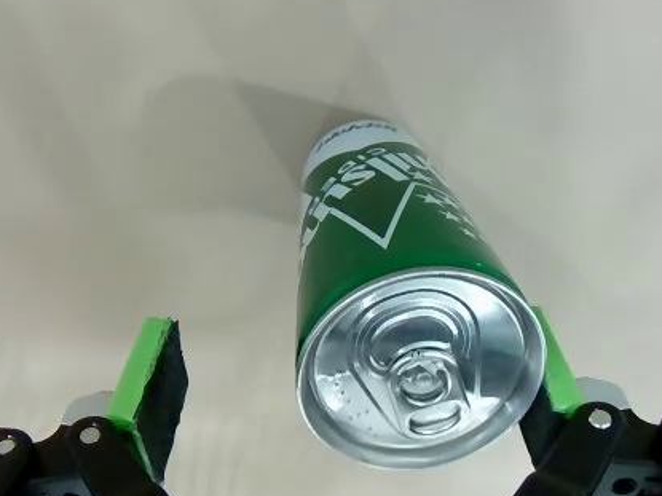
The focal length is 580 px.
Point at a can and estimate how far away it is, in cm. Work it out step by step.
Position in the image: (388, 252)
Endpoints: (295, 368), (481, 236)
Size in pixels = sqrt((481 - 295)^2 + (368 - 236)^2) = 228 px
Actual size ≈ 4.7 cm
Distance from the camera = focal length * actual size / size in pixels = 580 * 4.7 / 228 = 12.0 cm
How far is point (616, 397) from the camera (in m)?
0.10
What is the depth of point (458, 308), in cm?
10.9
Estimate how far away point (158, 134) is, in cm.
22.4
